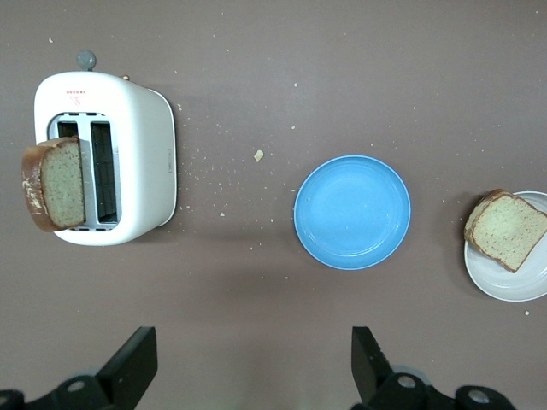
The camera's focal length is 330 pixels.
1. Measured lengthwise in real life, which is shorter, the slice or the blue plate located at (x=352, y=207)?
A. the blue plate B. the slice
B
2. From the viewpoint of the camera, is the blue plate located at (x=352, y=207) to the right or left of the toaster?
A. left B. right
B
3. With the slice as reference, pick right or left: where is the blue plate located at (x=352, y=207) in the image?
A. right B. left
A
4. To reach the blue plate located at (x=352, y=207), which is stationary, would the slice move closer to the camera or farther from the camera?
A. farther B. closer
A
5. Is the blue plate located at (x=352, y=207) down or up from the toaster, going by the image?
A. up B. down
B
